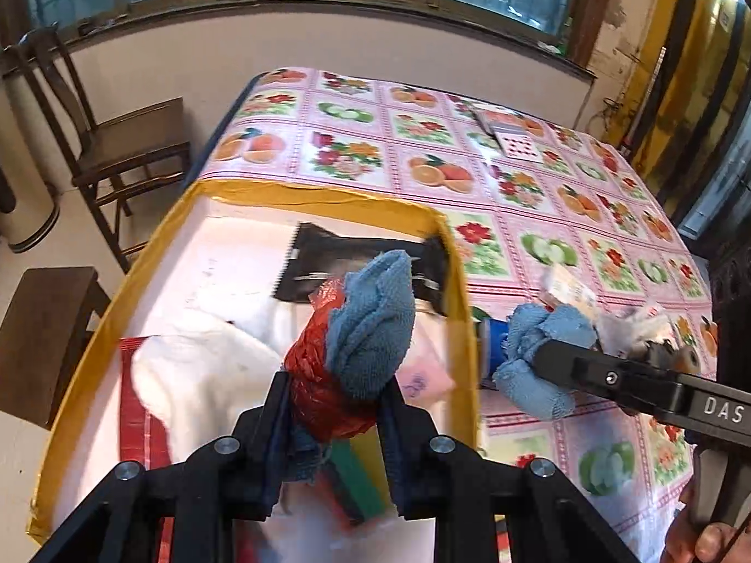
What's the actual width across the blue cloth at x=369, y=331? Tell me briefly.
I'd put it at 2.6 cm.
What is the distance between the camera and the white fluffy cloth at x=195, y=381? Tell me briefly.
The camera is 15.4 cm from the white fluffy cloth at x=195, y=381.
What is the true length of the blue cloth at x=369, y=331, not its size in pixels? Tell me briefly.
It's 4.7 cm long.
